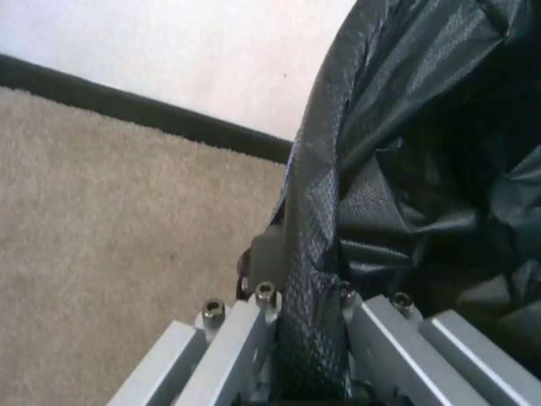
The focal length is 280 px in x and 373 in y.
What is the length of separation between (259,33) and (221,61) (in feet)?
0.242

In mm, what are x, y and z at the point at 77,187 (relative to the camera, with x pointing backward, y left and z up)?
(-457, 321, 25)

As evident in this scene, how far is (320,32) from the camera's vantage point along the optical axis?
416 millimetres

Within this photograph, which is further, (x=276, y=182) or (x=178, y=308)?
(x=276, y=182)

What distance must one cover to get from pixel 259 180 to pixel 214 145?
0.109 m

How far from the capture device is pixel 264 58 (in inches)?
17.52

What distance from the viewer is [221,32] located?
41.4 centimetres

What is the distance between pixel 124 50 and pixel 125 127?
0.422 feet

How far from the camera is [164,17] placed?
39.5cm

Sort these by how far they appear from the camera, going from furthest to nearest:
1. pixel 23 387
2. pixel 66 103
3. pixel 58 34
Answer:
pixel 66 103 → pixel 58 34 → pixel 23 387

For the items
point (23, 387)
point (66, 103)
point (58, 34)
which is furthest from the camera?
point (66, 103)

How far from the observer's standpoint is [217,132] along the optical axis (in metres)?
0.561

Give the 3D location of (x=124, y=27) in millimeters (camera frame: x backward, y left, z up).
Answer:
(-405, 216, 200)

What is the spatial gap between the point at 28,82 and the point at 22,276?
0.263 meters

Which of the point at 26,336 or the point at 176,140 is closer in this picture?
the point at 26,336

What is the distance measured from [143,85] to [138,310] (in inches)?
11.32

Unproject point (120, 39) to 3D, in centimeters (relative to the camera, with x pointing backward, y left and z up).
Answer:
(-41.9, 22.9, 19.3)

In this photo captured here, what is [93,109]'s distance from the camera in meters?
0.514

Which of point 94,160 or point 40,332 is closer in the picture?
point 40,332

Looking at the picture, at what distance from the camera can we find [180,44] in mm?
425

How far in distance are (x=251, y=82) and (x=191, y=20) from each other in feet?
0.402

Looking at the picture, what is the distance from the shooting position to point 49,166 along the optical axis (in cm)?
45.5

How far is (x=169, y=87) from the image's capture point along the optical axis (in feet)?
1.595
